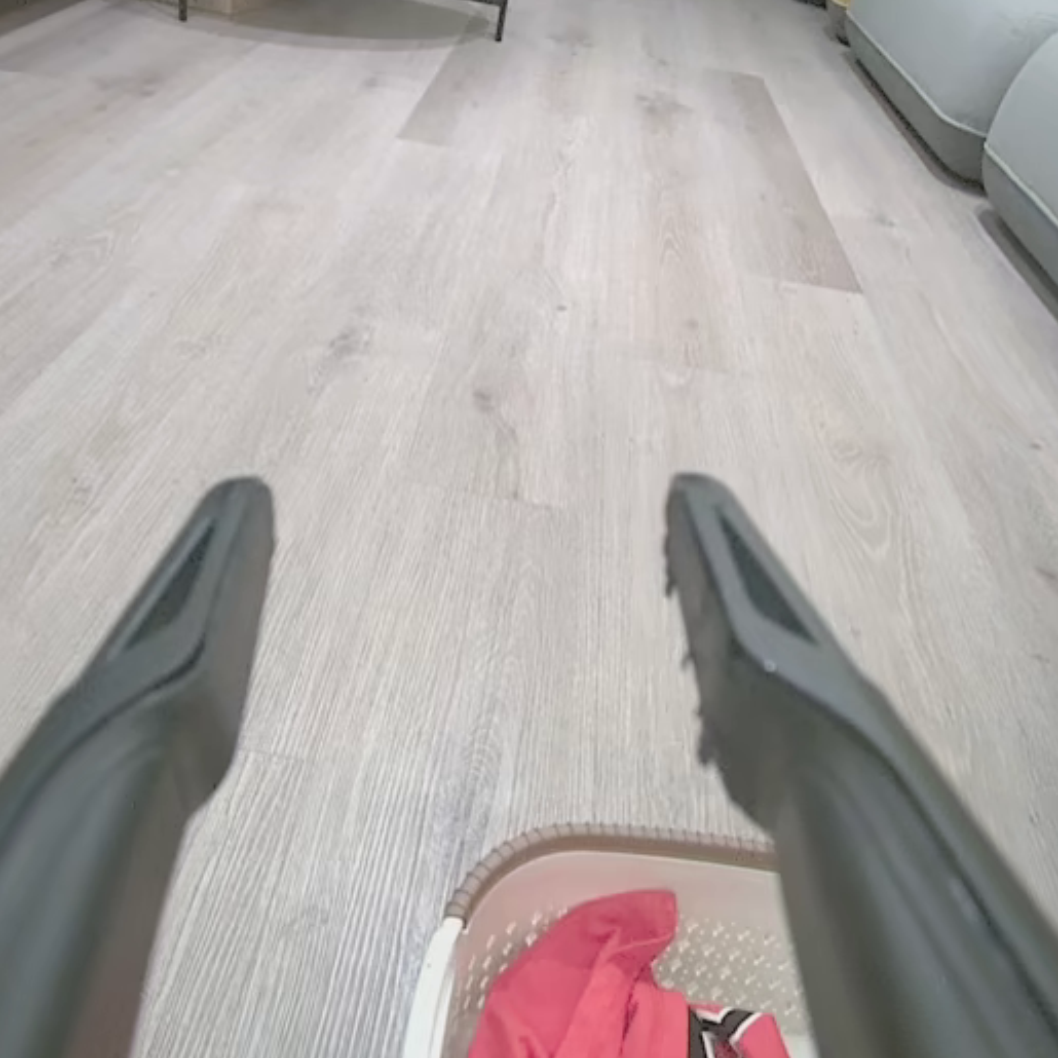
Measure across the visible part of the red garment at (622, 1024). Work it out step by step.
Actual span: about 12.9 cm
Edge pixels: (479, 1024), (775, 1024)
Span in the image = 775 - 479 = 296 px
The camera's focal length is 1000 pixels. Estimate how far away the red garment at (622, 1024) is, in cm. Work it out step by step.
Depth = focal length * actual span / span in the image = 1000 * 12.9 / 296 = 43.6 cm
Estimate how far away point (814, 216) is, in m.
1.67
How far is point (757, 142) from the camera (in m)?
1.98
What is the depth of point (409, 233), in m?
1.39
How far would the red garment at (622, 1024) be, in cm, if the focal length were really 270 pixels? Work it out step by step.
Depth = focal length * actual span / span in the image = 270 * 12.9 / 296 = 11.8 cm
